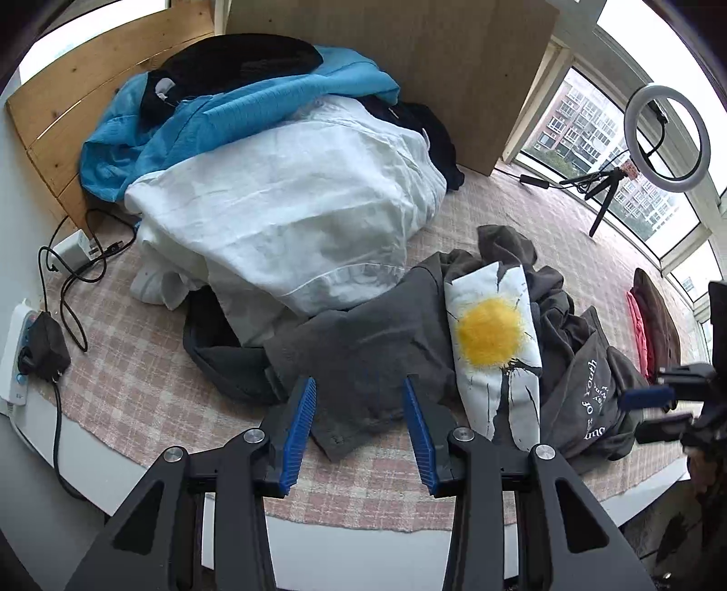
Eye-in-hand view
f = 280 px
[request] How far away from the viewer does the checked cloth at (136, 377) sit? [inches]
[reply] 7.6 in
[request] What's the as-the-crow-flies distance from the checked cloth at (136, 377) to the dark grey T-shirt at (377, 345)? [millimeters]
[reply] 224 mm
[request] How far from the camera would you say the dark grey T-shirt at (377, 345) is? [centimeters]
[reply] 20.6 cm
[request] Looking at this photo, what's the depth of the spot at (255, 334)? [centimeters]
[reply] 21.4 cm
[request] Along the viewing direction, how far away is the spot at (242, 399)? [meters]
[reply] 0.192 m
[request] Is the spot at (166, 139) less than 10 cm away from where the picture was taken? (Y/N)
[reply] N
